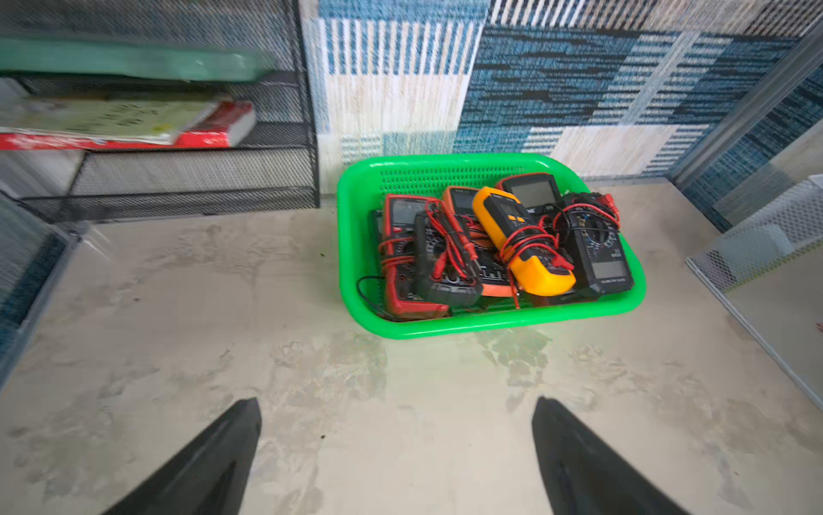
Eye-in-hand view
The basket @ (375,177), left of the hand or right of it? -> That's left.
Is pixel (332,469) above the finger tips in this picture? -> Nope.
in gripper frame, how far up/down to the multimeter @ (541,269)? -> It's 5.8 centimeters down in the gripper's frame.
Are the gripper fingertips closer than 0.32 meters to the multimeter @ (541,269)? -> yep
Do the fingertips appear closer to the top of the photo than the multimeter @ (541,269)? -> Nope.
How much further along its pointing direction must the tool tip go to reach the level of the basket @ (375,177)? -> About 36.0 centimeters, forward only.
